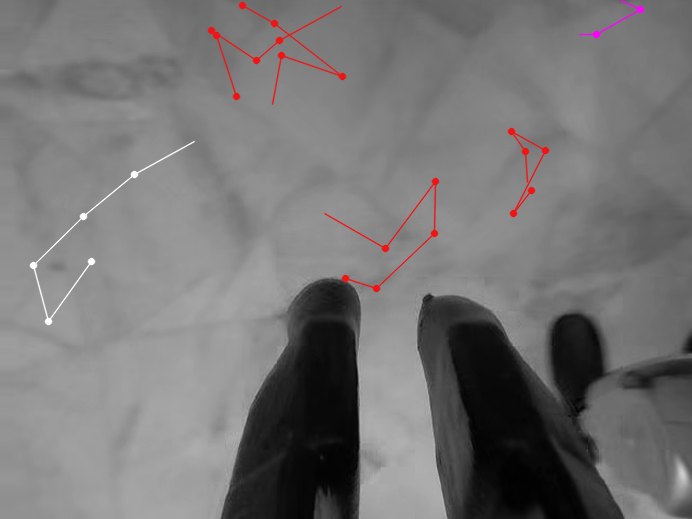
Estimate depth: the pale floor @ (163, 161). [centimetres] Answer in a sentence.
That's 81.5 centimeters.
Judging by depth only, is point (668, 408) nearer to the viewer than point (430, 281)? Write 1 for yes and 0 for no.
1
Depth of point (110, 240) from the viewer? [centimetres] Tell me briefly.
82.5 centimeters from the camera.
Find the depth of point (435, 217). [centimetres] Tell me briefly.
About 67.6 centimeters.
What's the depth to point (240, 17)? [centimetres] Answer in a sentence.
The camera is 81.9 centimeters from point (240, 17).
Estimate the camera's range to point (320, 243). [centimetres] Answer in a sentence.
It's 71.5 centimeters away.
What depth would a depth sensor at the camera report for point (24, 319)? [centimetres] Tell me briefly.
Depth: 84.8 centimeters.
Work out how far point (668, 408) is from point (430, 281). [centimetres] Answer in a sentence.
I get 42.0 centimeters.
